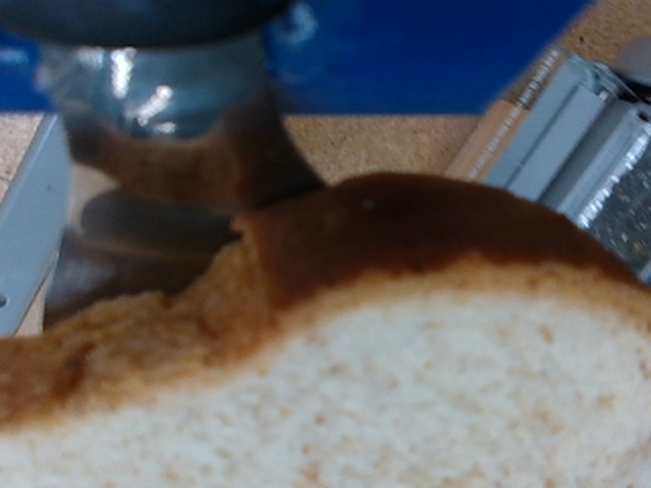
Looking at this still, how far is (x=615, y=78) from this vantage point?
0.790ft

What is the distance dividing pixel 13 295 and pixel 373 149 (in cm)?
17.6

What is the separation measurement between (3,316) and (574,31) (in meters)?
0.296

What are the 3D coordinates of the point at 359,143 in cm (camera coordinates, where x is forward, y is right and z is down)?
(30.5, 1.2, -4.8)

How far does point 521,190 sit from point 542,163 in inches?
0.52

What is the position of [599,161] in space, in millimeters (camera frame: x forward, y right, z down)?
(243, 102, -31)

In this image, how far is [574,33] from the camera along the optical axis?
0.309 metres

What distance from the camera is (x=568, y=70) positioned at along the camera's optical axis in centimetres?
24.8

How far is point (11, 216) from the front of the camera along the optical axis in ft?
0.838

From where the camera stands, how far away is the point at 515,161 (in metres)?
0.256

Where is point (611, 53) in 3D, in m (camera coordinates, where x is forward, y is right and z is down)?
(0.319, 0.140, -0.095)

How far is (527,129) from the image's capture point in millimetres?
254

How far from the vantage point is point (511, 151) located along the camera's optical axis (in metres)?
0.256

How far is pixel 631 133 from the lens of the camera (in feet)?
0.789

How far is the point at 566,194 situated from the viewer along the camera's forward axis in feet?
0.812
